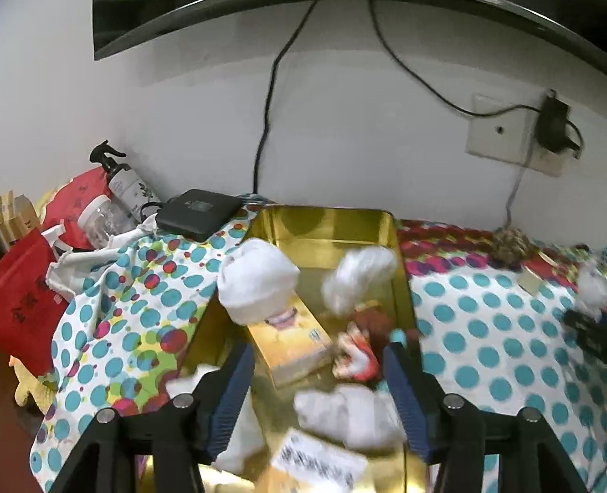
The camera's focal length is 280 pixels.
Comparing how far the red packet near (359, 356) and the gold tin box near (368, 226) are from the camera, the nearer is the red packet.
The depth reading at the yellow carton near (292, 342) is 19.7 cm.
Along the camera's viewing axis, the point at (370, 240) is 33.7 cm out.
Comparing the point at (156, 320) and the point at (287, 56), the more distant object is the point at (287, 56).
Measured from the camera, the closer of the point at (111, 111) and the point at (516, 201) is the point at (516, 201).
